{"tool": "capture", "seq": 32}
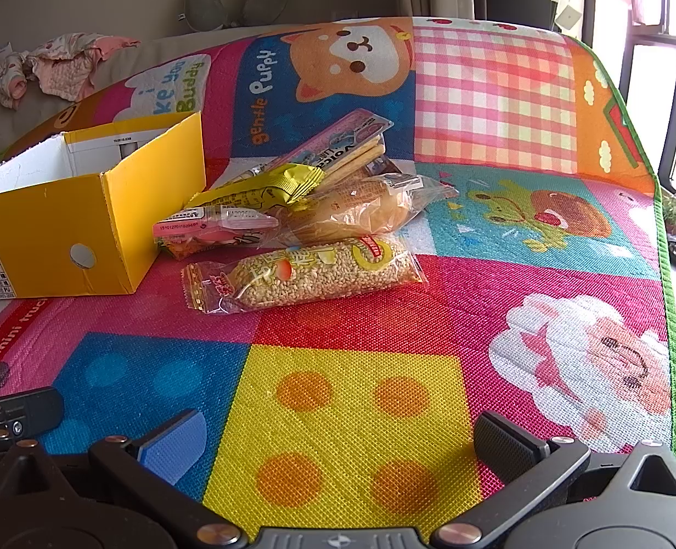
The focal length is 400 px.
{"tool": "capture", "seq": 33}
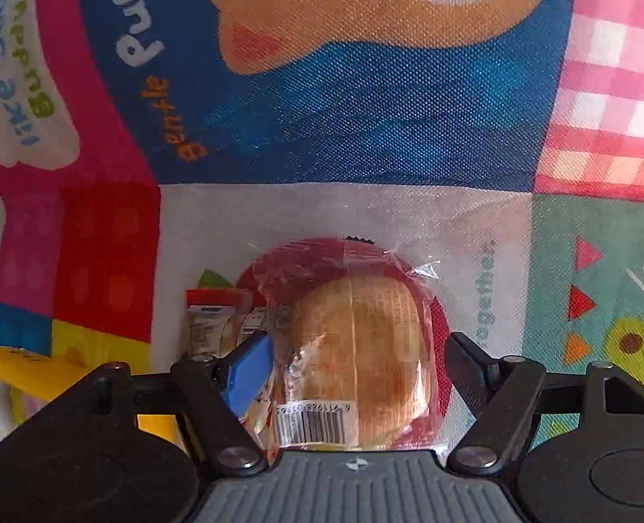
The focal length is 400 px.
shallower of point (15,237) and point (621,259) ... point (621,259)
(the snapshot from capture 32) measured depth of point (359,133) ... 0.294 meters
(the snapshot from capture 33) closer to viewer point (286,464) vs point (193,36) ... point (286,464)
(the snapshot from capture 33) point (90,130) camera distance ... 0.196 meters
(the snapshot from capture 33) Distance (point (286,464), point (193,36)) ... 0.156 meters
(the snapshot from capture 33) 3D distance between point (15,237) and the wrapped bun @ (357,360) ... 0.303 meters
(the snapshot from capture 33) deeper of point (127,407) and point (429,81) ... point (429,81)
